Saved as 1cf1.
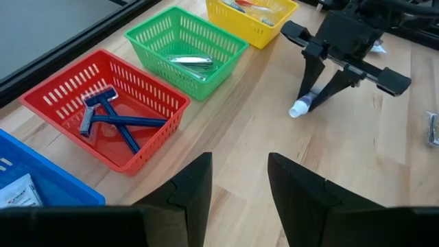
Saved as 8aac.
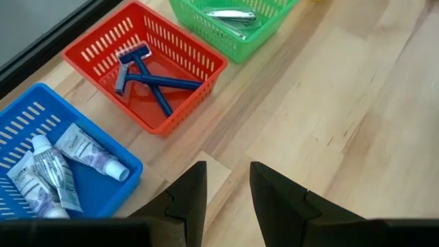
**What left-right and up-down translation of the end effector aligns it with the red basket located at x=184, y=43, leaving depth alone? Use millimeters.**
left: 38 millimeters; up: 59 millimeters

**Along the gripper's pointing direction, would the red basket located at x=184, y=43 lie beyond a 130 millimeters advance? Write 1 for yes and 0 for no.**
1

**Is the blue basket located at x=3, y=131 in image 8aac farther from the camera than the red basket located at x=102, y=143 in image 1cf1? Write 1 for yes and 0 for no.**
0

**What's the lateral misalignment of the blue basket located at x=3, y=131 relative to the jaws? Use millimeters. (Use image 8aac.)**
left: 218 millimeters

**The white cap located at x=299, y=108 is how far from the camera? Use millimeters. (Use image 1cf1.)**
approximately 322 millimeters

